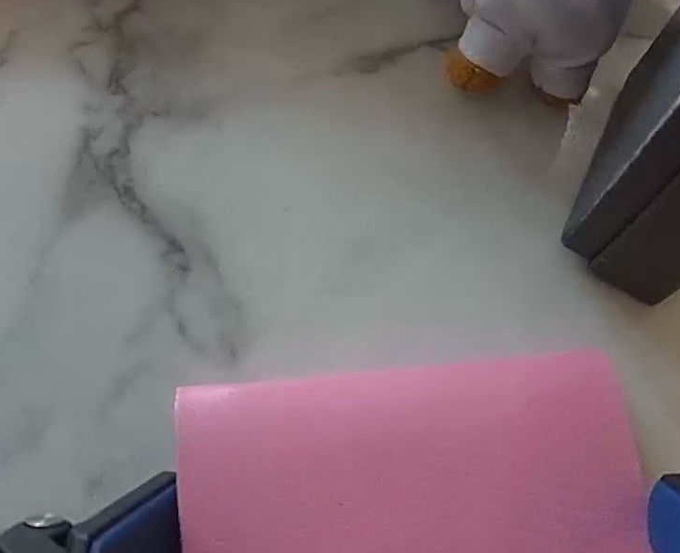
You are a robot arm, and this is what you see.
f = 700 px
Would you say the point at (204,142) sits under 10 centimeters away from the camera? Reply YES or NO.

NO

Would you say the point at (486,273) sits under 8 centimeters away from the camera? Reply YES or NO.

NO

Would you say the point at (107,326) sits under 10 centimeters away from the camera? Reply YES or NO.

NO

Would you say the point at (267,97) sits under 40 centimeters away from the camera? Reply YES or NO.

YES

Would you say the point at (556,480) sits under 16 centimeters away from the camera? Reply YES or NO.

YES

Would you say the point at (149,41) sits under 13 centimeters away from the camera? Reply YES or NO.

NO

